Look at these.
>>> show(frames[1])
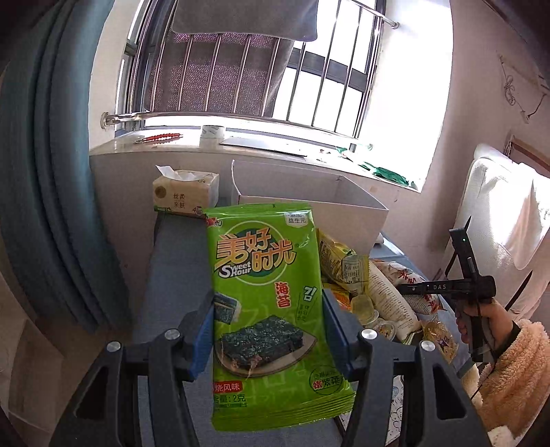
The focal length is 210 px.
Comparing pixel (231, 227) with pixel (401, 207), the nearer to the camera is pixel (231, 227).
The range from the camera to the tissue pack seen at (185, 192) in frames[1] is 16.0 inches.
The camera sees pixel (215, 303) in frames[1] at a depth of 4.0 inches.
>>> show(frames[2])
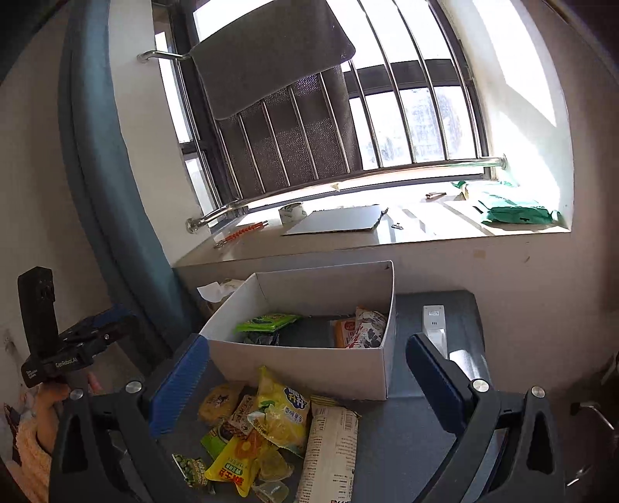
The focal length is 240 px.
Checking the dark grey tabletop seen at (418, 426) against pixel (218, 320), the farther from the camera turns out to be pixel (218, 320).
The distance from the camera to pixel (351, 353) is 10.1 inches.
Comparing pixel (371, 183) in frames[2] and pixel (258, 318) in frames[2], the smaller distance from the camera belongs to pixel (258, 318) in frames[2].
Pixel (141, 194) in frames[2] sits 26.2 inches from the camera.
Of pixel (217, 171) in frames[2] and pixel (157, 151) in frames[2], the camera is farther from pixel (217, 171) in frames[2].
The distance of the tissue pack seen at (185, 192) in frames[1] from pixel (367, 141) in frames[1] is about 41.6 inches.
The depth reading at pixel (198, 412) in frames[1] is 5.6 inches.
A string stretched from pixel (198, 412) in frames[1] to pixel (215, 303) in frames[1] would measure 5.7 inches.
